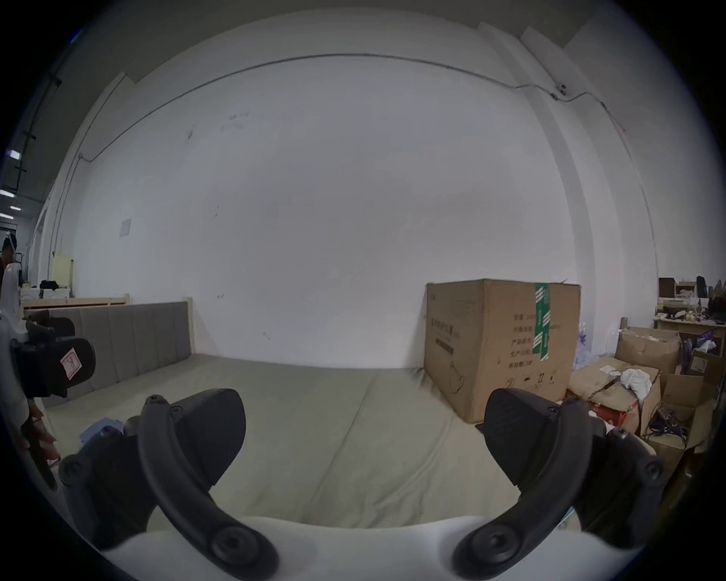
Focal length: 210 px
camera range to the point at (x=478, y=221): 46.8 inches
closest between the point at (x=344, y=366) and the point at (x=518, y=306): the point at (x=518, y=306)
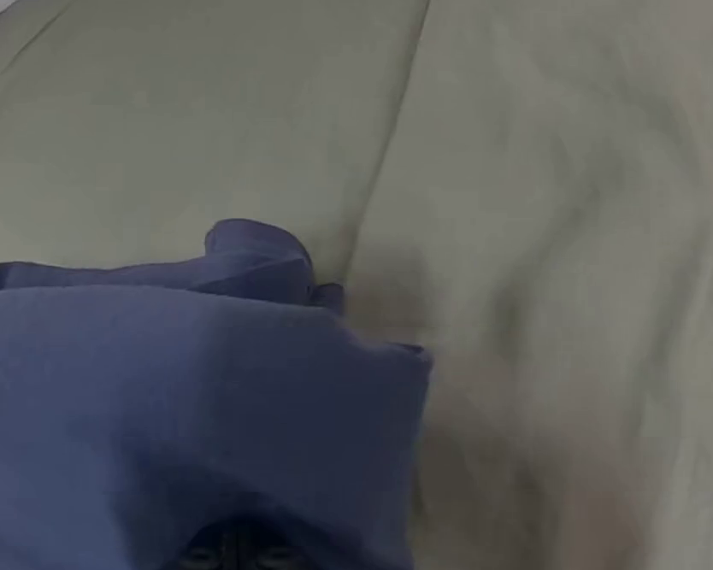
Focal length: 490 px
camera range to the point at (x=191, y=246): 6.8 inches
closest between the point at (x=313, y=287) and the point at (x=24, y=312): the point at (x=24, y=312)
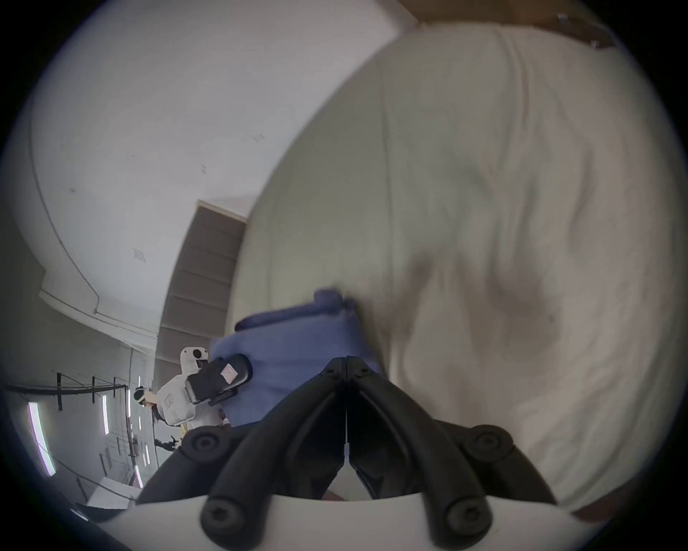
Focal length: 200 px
camera range to the point at (x=205, y=197): 42.6 inches
closest between the point at (x=416, y=104) and the point at (x=382, y=403): the point at (x=382, y=403)
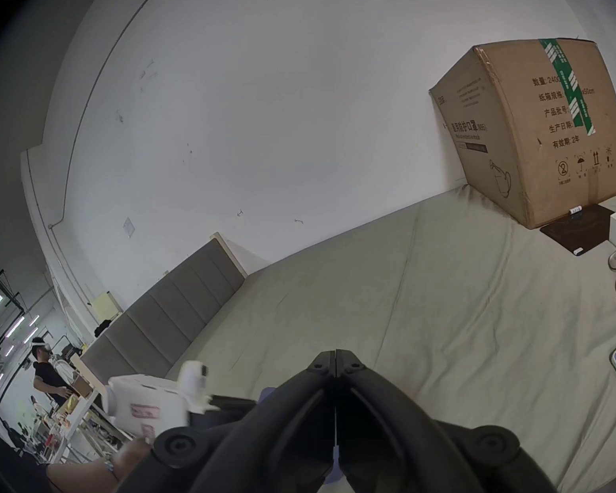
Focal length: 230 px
camera range to the point at (x=351, y=112): 37.7 inches
closest between the point at (x=354, y=273) and the point at (x=263, y=270): the point at (x=354, y=273)
